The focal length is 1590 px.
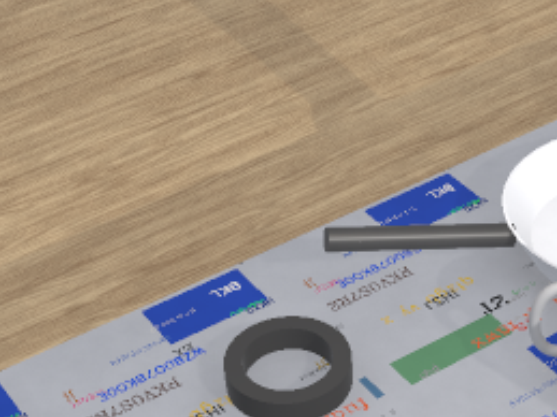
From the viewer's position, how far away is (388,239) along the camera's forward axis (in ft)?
4.534

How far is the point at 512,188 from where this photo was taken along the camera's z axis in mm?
1464

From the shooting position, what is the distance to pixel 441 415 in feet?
4.237

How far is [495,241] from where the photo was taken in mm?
1405
